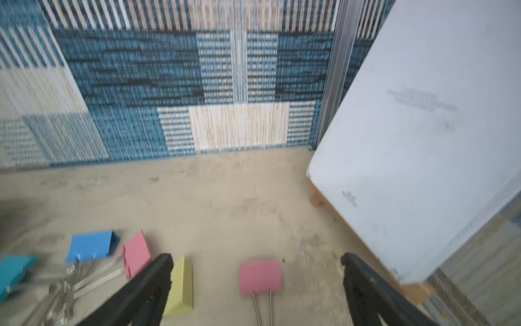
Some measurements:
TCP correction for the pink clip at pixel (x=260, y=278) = right: 0.3 cm / down: 13.4 cm
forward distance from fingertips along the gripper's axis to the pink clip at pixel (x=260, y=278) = 8.0 cm
